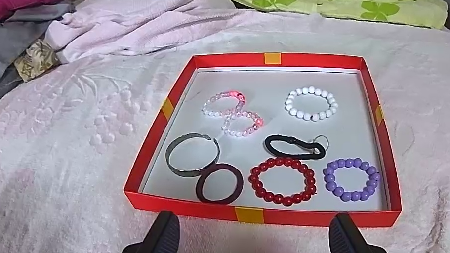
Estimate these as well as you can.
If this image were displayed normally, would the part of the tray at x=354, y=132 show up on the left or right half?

right

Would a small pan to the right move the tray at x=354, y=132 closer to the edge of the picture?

no

